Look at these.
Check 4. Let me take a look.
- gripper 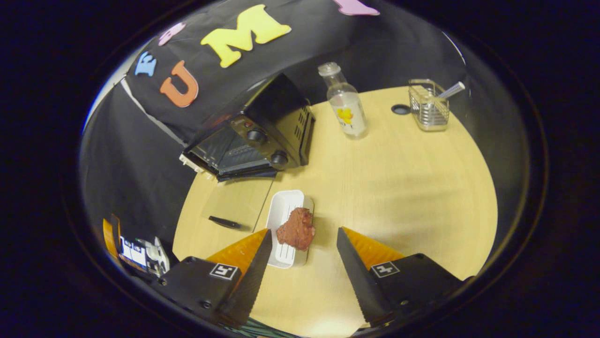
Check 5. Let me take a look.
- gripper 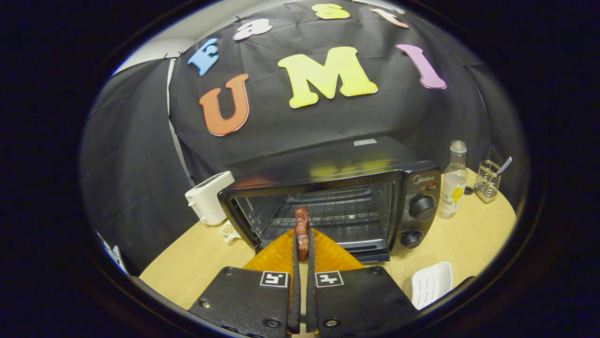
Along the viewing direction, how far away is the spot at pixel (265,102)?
0.576 metres
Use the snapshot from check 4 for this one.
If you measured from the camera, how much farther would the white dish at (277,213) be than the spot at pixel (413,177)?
0.068 metres
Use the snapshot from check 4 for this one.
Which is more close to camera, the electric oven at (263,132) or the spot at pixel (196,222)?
The electric oven at (263,132)
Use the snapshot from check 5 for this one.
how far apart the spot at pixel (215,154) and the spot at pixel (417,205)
0.849 metres
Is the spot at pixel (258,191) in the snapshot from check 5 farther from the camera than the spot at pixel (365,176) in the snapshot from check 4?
No
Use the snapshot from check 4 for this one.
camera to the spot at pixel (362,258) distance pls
0.083 metres
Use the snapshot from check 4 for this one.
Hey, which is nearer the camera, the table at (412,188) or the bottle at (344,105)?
The table
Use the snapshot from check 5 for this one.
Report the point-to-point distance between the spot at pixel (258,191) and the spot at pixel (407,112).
0.615 metres
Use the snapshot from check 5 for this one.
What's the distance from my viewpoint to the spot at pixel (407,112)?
0.442 metres
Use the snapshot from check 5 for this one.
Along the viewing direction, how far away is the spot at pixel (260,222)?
0.308 metres
